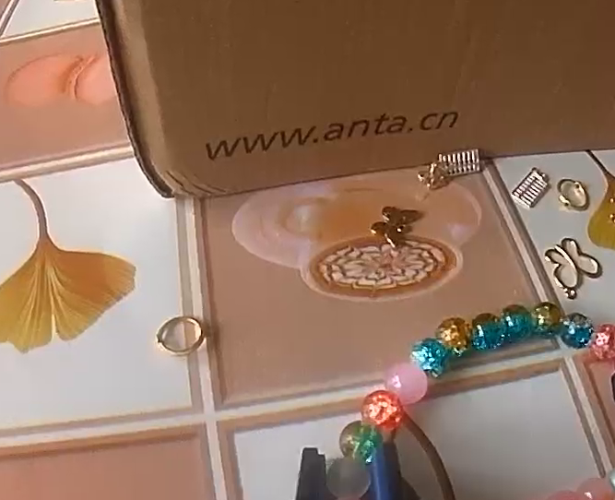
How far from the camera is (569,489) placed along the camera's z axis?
0.120m

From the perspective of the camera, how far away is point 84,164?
0.584 ft

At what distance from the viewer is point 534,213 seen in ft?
0.567

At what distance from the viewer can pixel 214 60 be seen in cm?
12.9

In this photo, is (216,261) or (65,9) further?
(65,9)

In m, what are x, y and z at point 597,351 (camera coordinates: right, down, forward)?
(0.080, 0.026, 0.141)

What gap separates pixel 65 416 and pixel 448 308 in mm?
104

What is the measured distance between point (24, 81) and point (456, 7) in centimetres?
17.1

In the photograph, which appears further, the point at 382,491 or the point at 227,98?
the point at 227,98

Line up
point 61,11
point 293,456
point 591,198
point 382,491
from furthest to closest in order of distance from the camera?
1. point 61,11
2. point 591,198
3. point 293,456
4. point 382,491

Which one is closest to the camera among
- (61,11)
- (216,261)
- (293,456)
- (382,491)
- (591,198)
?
(382,491)

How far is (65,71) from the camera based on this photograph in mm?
211

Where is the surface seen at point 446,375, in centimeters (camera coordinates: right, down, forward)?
(3.5, 3.1, 13.8)

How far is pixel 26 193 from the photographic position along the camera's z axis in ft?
0.559

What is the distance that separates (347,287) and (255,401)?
4.1 centimetres

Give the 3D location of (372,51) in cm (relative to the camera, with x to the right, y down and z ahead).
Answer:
(1.6, -5.1, 13.8)

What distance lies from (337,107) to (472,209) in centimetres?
5.4

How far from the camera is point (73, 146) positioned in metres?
0.183

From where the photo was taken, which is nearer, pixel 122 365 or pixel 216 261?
pixel 122 365

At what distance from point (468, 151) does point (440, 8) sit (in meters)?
0.059

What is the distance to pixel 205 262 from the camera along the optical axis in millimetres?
156

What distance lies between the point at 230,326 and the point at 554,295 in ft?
0.304

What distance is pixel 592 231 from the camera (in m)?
0.170
